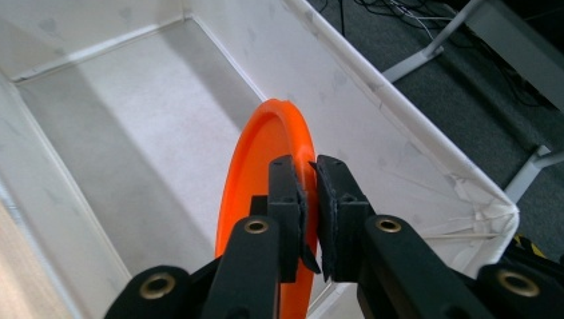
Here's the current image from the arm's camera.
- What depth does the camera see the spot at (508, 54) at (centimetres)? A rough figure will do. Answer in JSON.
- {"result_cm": 130}
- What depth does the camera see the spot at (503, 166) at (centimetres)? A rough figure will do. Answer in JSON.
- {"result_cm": 143}
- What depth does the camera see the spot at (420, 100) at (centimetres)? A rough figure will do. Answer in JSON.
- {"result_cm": 148}
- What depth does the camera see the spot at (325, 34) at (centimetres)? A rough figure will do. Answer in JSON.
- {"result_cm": 28}
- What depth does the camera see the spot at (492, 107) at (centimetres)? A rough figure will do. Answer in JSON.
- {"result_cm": 156}
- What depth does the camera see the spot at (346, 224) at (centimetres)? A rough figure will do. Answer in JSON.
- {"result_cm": 8}
